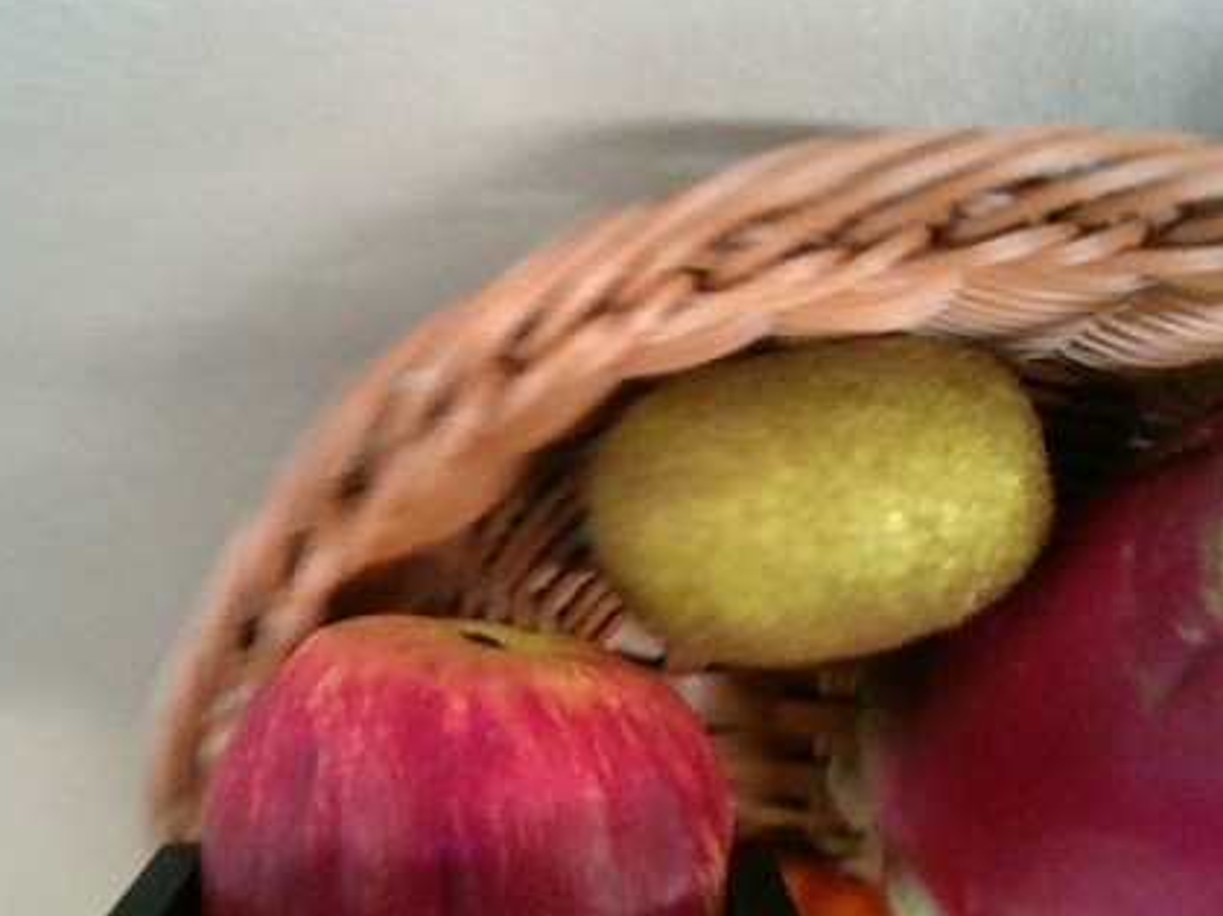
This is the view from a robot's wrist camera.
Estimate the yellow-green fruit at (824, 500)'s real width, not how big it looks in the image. 1.7 in
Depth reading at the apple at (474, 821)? 5.1 in
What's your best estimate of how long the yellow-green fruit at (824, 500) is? 2.4 in
